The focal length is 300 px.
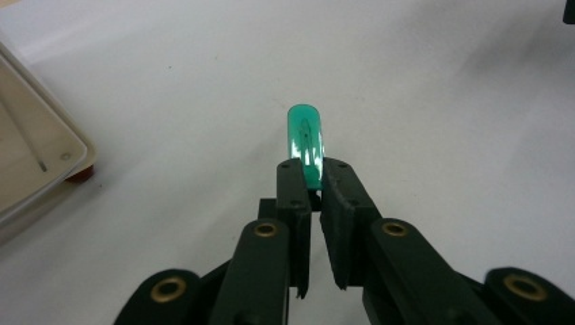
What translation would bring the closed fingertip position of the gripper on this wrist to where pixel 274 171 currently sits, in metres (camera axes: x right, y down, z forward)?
(-0.017, -0.003, 0.051)

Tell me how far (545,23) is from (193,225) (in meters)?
0.304

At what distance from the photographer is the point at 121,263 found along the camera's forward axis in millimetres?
138

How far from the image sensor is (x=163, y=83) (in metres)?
0.214

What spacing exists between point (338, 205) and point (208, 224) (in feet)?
0.289

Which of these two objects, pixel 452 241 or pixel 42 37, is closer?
pixel 452 241

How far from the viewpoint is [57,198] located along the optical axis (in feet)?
0.523

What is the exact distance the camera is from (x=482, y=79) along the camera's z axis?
7.91 inches

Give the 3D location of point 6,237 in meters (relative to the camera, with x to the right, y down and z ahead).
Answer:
(-0.141, 0.038, 0.147)

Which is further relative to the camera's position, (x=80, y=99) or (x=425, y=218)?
(x=80, y=99)

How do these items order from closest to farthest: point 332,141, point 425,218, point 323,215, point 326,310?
point 323,215 < point 326,310 < point 425,218 < point 332,141

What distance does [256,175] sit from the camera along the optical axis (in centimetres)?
16.4

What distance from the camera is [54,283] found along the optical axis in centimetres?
13.3

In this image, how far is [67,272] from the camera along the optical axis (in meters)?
0.136

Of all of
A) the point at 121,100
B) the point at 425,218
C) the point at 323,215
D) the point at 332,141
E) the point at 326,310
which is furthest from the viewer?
the point at 121,100

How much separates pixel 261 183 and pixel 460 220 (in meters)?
0.102

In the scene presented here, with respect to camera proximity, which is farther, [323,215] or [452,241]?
[452,241]

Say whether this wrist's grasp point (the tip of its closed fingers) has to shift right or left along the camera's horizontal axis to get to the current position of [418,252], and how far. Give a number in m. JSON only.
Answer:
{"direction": "right", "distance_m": 0.018}

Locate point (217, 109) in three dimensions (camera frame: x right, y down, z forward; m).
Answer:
(-0.046, -0.036, 0.196)

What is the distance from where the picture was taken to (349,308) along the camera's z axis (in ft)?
0.412

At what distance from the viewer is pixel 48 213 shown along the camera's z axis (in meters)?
0.154

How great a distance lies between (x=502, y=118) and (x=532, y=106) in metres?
0.024

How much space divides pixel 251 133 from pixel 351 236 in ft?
0.389

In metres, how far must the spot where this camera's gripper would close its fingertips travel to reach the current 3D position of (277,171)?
0.019

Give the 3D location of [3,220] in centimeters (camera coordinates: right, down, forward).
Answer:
(-12.4, 2.5, 12.8)

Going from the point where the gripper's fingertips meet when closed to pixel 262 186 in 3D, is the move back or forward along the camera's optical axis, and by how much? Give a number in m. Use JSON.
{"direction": "forward", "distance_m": 0.046}

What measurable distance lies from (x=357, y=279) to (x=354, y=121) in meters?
0.124
